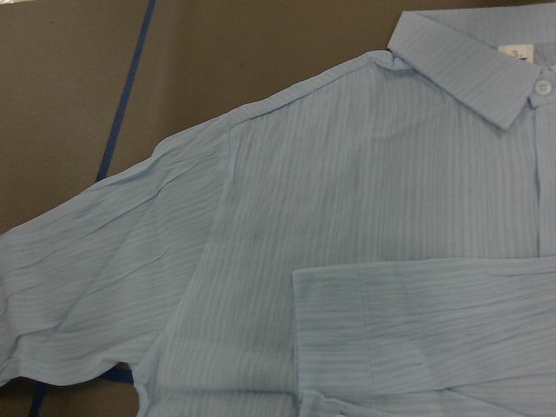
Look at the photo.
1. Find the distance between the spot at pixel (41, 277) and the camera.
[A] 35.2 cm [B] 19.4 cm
A
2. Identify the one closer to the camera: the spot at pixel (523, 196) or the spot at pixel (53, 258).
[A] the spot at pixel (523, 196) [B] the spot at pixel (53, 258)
A
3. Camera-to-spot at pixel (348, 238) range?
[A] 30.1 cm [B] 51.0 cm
A
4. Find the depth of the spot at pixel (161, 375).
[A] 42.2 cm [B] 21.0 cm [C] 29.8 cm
C
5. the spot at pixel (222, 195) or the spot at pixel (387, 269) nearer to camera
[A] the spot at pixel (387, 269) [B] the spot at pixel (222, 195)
A
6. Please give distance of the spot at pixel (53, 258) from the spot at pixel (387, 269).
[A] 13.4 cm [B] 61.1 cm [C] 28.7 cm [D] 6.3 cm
C
